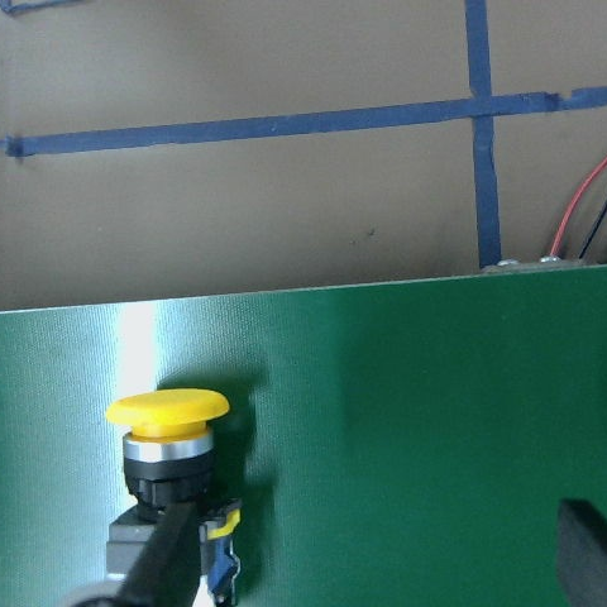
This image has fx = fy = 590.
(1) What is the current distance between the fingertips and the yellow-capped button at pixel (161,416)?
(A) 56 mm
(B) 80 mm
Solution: (B)
